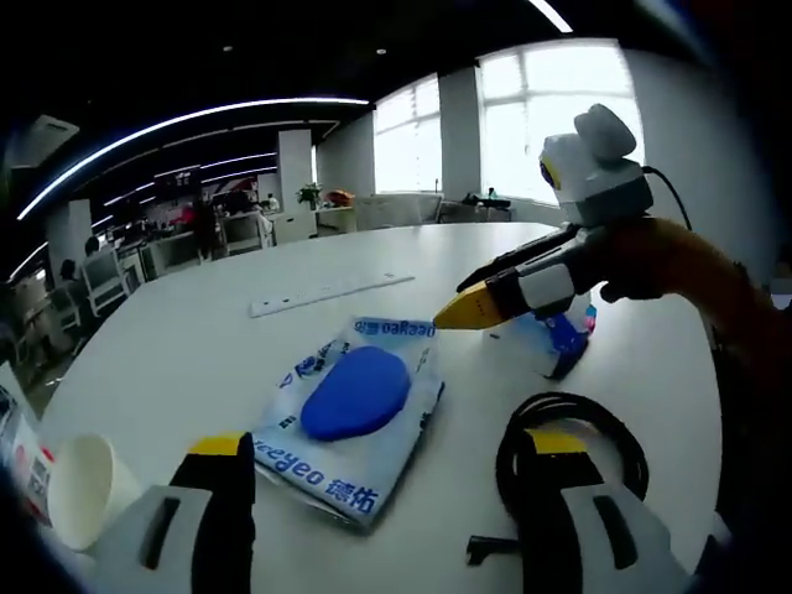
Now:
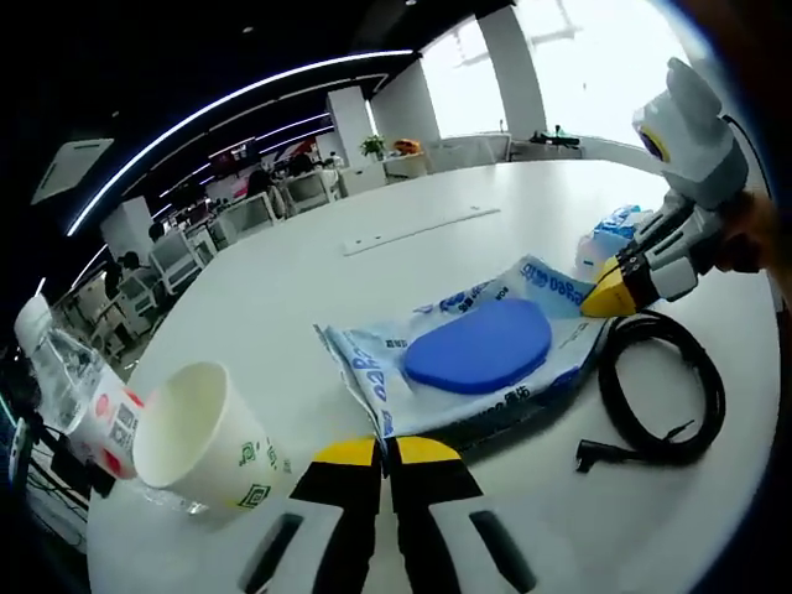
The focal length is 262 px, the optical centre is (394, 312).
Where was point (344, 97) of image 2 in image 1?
[293, 138]
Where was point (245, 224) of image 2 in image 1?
[172, 259]
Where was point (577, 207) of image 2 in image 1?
hidden
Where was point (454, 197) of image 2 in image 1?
[371, 260]
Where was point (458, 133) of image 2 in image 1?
[392, 189]
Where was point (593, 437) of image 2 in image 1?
[487, 530]
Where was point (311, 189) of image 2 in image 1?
[244, 232]
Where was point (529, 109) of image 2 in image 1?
[466, 171]
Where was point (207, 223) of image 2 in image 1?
[139, 246]
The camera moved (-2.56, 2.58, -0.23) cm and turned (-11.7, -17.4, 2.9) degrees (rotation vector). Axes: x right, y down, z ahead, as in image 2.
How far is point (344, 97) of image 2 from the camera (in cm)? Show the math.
Same point in image 1: (293, 138)
Lens distortion: too large to triangulate
Estimated depth ≈ 366.0 cm
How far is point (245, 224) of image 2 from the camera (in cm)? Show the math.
Same point in image 1: (172, 259)
Lens distortion: too large to triangulate
Estimated depth ≈ 231.6 cm
